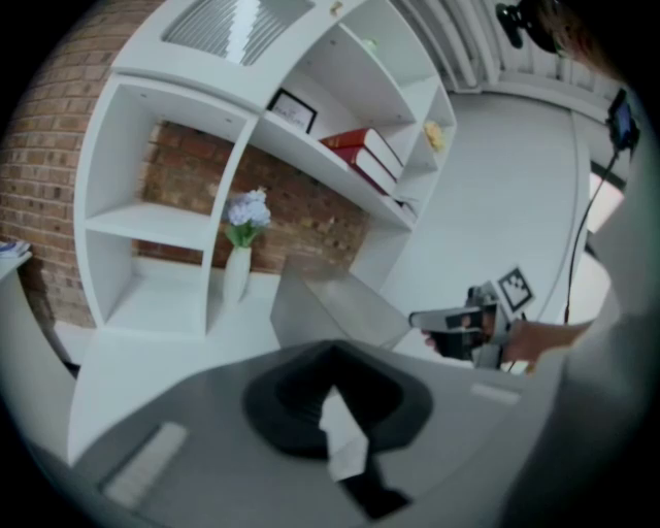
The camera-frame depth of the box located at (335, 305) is 60 centimetres.
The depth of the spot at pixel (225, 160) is 39 centimetres.
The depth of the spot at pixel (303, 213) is 65 centimetres.
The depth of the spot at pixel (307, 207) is 65 centimetres.
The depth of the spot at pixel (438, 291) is 84 centimetres.
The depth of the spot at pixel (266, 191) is 52 centimetres.
